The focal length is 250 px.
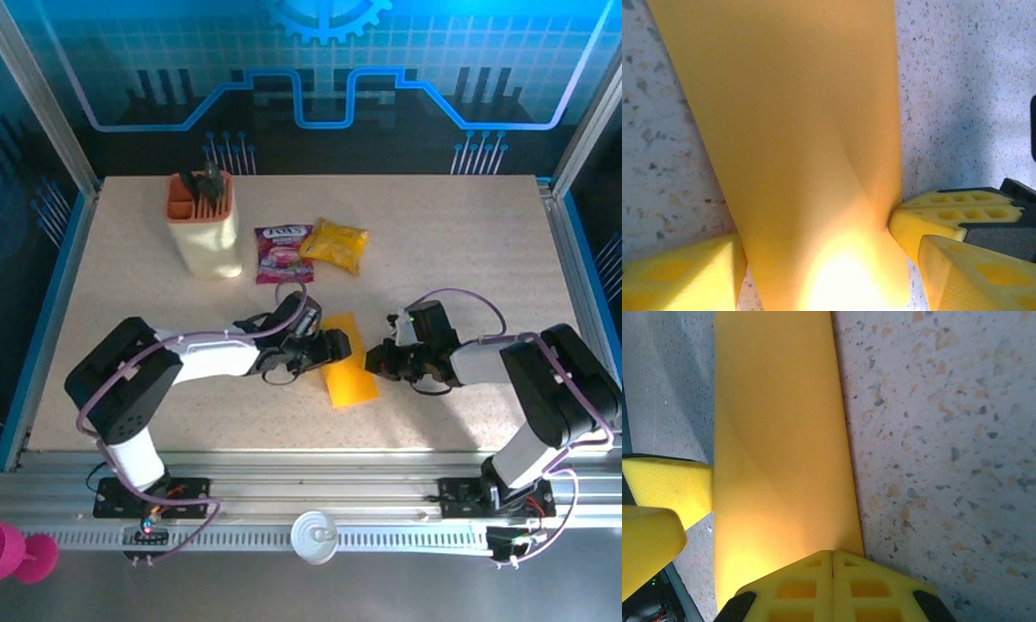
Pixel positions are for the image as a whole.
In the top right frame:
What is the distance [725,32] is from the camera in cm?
8.0

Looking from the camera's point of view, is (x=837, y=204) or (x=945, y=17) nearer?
(x=837, y=204)

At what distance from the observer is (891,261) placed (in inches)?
6.14

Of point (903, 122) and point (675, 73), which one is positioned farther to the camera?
point (903, 122)

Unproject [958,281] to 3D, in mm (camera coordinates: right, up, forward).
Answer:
(34, -33, 66)

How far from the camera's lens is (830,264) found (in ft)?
0.405

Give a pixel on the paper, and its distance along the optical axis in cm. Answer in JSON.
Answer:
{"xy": [797, 129], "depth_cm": 10.0}

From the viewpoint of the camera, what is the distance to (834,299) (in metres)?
0.130

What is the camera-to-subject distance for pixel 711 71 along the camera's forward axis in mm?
80

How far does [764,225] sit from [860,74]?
78 millimetres

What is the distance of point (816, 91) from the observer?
0.335ft

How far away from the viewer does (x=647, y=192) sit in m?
0.077

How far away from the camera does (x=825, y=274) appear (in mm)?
123

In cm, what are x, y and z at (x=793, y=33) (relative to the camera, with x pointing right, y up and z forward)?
(-1.3, 4.4, 9.2)

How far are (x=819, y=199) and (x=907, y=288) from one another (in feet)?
0.375

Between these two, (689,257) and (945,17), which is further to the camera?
(945,17)

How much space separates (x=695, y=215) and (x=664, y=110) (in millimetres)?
36

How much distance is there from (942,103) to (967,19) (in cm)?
5.7
